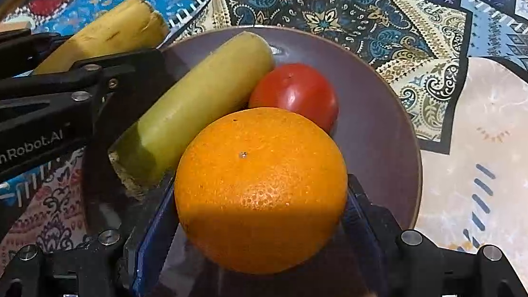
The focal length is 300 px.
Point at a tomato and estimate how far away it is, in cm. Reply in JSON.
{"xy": [293, 87], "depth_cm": 14.5}
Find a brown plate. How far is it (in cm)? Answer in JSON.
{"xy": [198, 296], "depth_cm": 12.0}
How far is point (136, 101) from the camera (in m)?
0.181
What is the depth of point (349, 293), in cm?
11.1
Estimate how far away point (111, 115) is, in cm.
17.3
